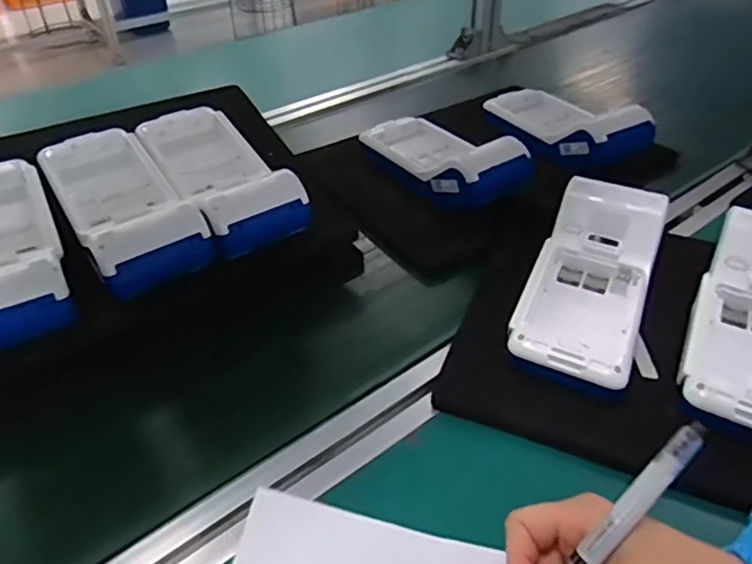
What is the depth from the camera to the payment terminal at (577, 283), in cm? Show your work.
Edge pixels: (590, 178), (590, 385)
Real size parallel to the image plane ≈ 15.2 cm
Apparent size = 385 − 178 = 207 px
Focal length ≈ 600 px
Depth = focal length × real size / apparent size = 600 × 15.2 / 207 = 44.1 cm
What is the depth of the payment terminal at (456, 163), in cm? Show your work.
Edge pixels: (359, 139), (531, 175)
Real size parallel to the image plane ≈ 18.2 cm
Apparent size = √((531 − 359)² + (175 − 139)²) = 176 px
Depth = focal length × real size / apparent size = 600 × 18.2 / 176 = 62.0 cm
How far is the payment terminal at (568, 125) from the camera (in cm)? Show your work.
Edge pixels: (483, 109), (655, 135)
Real size parallel to the image plane ≈ 19.7 cm
Apparent size = √((655 − 483)² + (135 − 109)²) = 174 px
Depth = focal length × real size / apparent size = 600 × 19.7 / 174 = 67.9 cm
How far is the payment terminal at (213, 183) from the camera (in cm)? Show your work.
Edge pixels: (176, 111), (274, 243)
Real size parallel to the image plane ≈ 14.0 cm
Apparent size = √((274 − 176)² + (243 − 111)²) = 164 px
Depth = focal length × real size / apparent size = 600 × 14.0 / 164 = 51.2 cm
